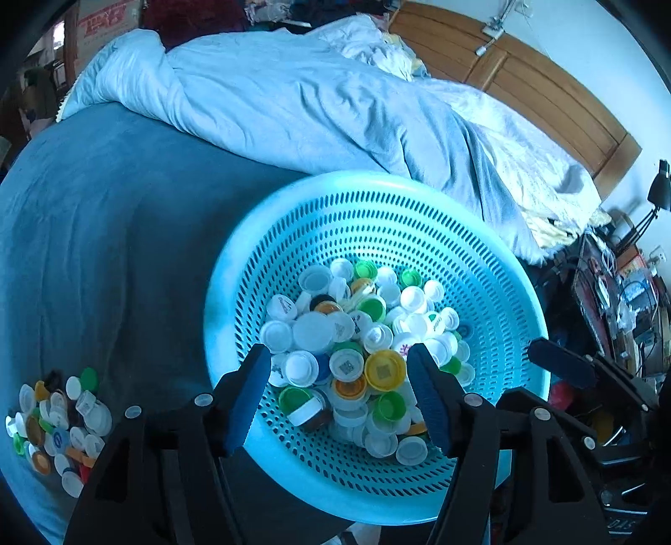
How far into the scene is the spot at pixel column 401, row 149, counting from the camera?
392 mm
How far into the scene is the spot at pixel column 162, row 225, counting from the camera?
305 mm
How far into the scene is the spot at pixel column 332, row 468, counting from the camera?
163 mm
